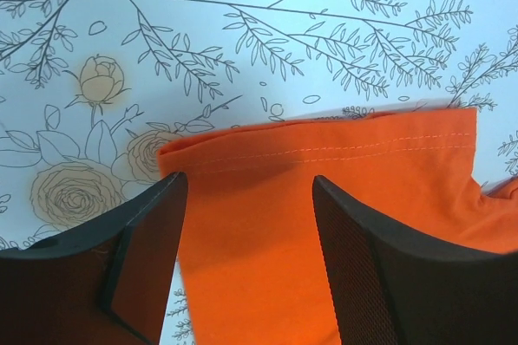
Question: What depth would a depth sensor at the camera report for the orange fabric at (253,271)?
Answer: 18.4 cm

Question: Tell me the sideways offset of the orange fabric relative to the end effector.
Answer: right by 0.4 cm

